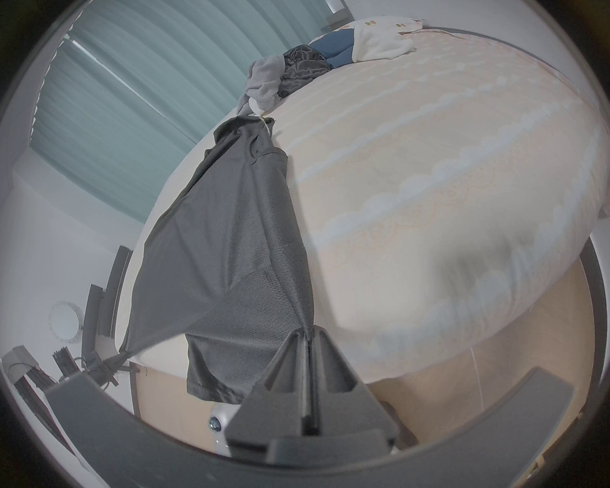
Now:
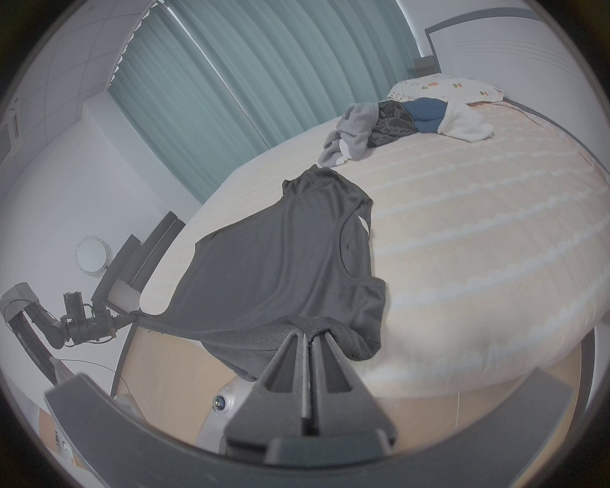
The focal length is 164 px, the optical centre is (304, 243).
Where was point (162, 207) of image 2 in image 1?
[114, 245]
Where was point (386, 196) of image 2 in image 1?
[300, 125]
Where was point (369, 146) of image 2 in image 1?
[281, 95]
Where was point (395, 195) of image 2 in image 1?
[310, 121]
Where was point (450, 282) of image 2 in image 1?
[407, 178]
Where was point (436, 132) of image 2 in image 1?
[351, 61]
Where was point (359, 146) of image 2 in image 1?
[266, 95]
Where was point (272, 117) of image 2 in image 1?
[192, 111]
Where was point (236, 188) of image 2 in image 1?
[167, 193]
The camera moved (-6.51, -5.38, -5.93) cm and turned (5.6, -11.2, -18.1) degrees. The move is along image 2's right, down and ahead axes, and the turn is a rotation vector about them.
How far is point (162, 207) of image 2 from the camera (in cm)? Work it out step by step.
Same point in image 1: (114, 245)
Lens distortion: too large to triangulate
Estimated depth ≈ 190.7 cm
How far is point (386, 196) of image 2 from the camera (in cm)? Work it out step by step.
Same point in image 1: (300, 125)
Lens distortion: too large to triangulate
Estimated depth ≈ 28.1 cm
